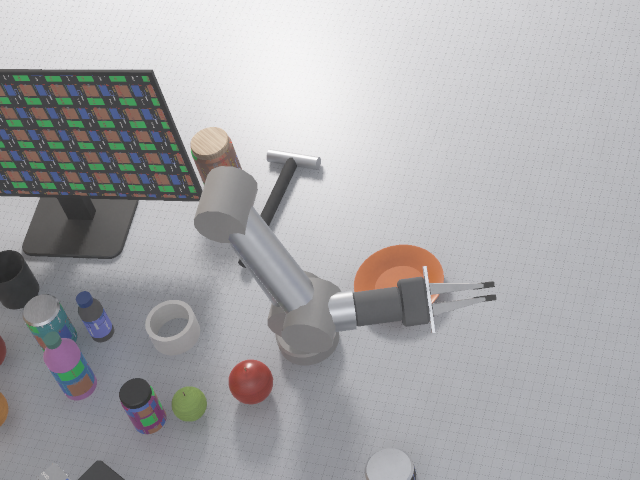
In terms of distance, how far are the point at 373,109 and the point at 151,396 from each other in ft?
2.664

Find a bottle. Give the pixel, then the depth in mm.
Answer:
(94,317), 2766 mm

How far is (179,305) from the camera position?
2.787 metres

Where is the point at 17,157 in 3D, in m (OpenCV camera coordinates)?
(-0.589, -0.161, 2.866)

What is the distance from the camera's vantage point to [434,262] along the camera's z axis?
2.761 m

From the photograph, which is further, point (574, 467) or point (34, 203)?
point (34, 203)

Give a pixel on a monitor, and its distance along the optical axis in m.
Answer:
[88, 155], 2.816 m

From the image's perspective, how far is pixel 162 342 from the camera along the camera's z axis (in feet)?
8.999

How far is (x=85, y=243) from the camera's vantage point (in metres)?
2.975

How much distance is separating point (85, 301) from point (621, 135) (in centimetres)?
108.4

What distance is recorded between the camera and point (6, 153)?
286.2 cm

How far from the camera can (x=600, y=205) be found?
278.9 cm

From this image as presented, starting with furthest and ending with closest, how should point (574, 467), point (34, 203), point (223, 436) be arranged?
point (34, 203)
point (223, 436)
point (574, 467)

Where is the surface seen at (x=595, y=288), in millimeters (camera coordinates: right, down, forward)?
(501, 88, 2678)

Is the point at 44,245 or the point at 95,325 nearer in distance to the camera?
the point at 95,325

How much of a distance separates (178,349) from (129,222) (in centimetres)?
35.1

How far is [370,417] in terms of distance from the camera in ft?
8.553

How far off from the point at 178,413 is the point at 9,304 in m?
0.483

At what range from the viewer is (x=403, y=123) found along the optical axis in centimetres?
301.5
